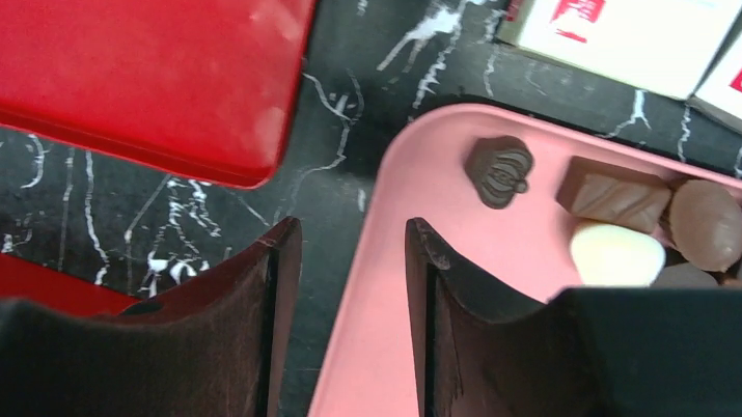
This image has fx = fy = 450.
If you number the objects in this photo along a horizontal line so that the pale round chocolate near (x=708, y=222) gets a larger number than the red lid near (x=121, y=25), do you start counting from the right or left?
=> Left.
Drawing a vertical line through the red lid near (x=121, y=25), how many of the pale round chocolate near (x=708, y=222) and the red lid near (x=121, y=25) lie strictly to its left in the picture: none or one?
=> None.
